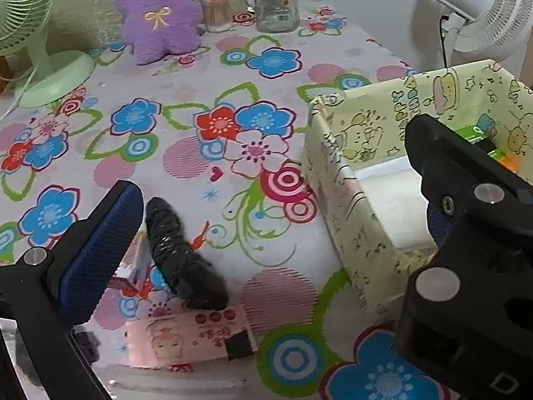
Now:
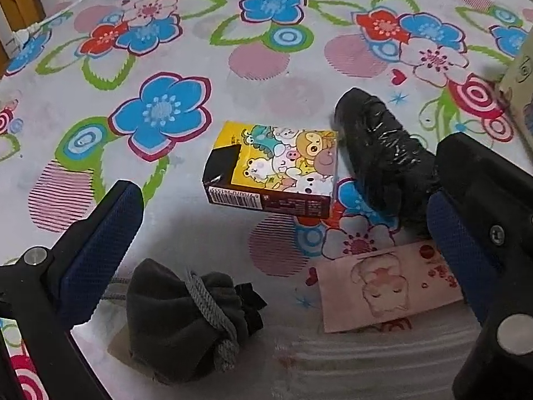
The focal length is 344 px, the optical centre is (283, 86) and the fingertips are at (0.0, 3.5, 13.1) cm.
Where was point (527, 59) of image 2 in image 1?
[308, 151]
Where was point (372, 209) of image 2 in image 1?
[168, 286]
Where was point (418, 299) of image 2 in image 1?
[190, 352]
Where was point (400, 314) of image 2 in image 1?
[177, 361]
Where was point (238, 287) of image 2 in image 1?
[87, 333]
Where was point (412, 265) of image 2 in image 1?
[187, 328]
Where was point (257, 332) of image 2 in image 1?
[96, 363]
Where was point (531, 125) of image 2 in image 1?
[322, 208]
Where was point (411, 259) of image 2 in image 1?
[187, 323]
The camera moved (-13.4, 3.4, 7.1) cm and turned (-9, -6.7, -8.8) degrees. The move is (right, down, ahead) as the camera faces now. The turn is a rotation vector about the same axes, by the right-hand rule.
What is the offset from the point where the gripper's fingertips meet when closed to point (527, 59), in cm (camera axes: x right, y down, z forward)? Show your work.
In image 1: (308, 151)
Lens distortion: too large to triangulate
Estimated depth ≈ 20.8 cm
Right of the camera ≈ 18.2 cm
Down from the camera ≈ -1.9 cm
Offset = (right, down, depth) - fingertips = (18.2, -1.9, 20.8) - (0.0, 3.5, 13.1) = (18.2, -5.4, 7.7) cm
Between the fingers? no
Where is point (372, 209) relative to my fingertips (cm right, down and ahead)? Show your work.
In image 1: (168, 286)
Lens distortion: too large to triangulate
Estimated depth ≈ 19.2 cm
Right of the camera ≈ 5.3 cm
Down from the camera ≈ 7.4 cm
Offset = (right, down, depth) - fingertips = (5.3, 7.4, 19.2) - (0.0, 3.5, 13.1) = (5.3, 3.9, 6.1) cm
Between the fingers? no
